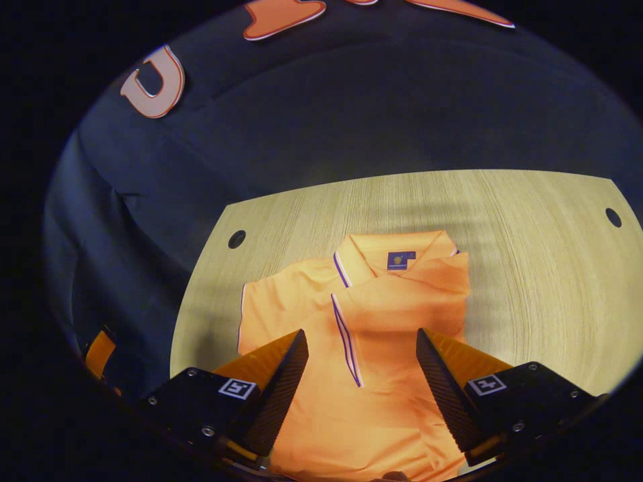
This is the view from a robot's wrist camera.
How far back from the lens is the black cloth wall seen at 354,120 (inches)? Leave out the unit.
11.3

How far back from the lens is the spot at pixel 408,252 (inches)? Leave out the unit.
11.1

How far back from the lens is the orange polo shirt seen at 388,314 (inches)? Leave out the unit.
9.1

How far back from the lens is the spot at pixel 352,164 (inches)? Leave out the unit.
15.2

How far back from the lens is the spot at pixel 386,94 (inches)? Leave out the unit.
8.9

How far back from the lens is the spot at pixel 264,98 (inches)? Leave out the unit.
10.2

